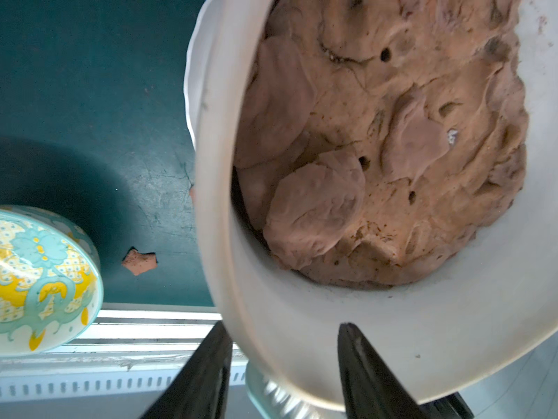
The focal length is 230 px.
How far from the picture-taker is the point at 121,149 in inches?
7.97

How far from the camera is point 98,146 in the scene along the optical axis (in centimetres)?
19.9

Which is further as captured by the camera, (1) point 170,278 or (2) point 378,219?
(1) point 170,278

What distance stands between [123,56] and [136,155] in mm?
70

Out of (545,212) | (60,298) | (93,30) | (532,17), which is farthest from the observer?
(60,298)

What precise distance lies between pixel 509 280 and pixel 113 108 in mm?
301

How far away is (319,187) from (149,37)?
17.1 centimetres

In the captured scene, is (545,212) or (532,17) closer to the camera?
(532,17)

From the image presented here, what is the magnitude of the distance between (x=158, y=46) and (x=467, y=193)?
0.768 ft

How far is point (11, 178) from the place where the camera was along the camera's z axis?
7.78 inches

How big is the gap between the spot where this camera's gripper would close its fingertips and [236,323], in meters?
0.037

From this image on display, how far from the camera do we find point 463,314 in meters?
0.145

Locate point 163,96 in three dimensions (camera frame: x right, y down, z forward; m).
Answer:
(-0.094, -0.086, 0.191)

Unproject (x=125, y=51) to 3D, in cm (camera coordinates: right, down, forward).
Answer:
(-11.4, -10.9, 17.5)

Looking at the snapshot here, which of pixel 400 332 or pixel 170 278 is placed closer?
pixel 400 332

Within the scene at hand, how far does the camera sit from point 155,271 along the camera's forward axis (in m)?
0.262

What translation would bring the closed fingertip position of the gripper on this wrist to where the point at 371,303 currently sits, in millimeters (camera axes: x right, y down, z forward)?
(57, 10, 57)

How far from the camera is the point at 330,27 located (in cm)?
9.3

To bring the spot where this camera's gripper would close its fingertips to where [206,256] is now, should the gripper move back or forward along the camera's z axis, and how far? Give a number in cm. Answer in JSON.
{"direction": "back", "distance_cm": 3.9}

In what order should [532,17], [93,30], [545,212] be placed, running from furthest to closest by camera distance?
[93,30], [545,212], [532,17]

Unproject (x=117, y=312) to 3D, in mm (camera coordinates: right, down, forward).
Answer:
(-183, 109, 275)

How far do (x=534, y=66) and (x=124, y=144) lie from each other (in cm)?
27.6

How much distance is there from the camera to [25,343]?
8.50 inches

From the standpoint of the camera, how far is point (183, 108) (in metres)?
0.197

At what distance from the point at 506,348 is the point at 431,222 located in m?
0.073

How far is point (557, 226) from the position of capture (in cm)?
12.9

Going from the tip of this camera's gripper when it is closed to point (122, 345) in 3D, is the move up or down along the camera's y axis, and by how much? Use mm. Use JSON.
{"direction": "down", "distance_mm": 106}
